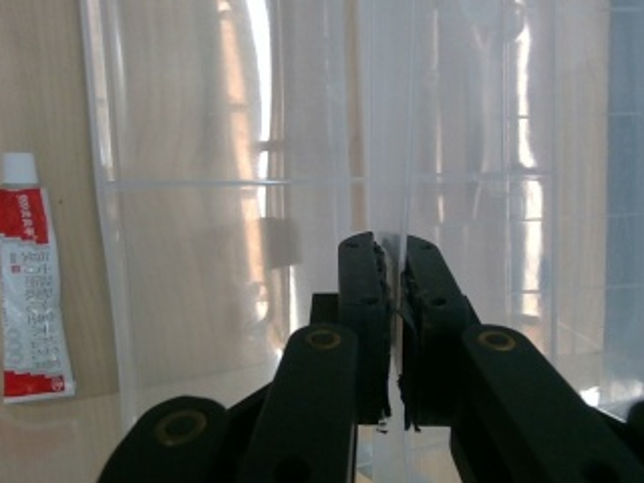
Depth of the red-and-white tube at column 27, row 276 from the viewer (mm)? 237 millimeters
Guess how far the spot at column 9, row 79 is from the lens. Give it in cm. 24.1 centimeters
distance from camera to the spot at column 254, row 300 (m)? 0.290 meters
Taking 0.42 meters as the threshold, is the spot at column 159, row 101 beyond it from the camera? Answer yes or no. No
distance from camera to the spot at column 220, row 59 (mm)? 270 millimeters
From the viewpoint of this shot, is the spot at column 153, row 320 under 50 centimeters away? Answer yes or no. Yes
